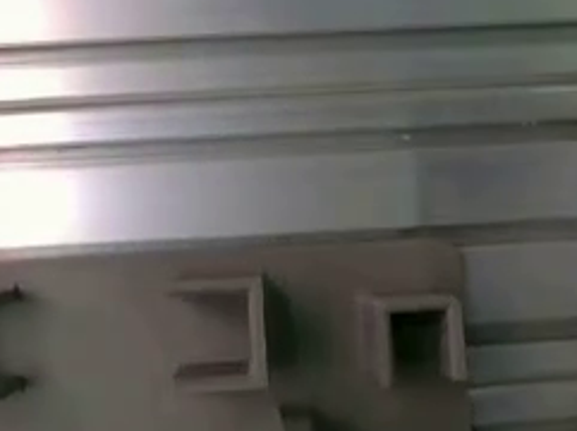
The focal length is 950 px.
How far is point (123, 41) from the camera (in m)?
0.37
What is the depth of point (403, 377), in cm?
36.7
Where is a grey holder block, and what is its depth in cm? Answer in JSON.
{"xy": [410, 331], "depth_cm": 35.7}
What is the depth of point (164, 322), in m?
0.36
